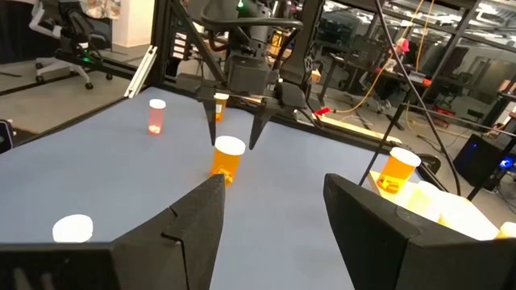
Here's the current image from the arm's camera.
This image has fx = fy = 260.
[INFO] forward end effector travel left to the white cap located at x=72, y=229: 7.2 cm
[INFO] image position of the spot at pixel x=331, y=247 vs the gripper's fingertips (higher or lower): Lower
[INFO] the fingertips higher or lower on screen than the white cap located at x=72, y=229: Higher
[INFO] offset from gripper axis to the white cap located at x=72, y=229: Left: 15.6 cm, down: 8.1 cm
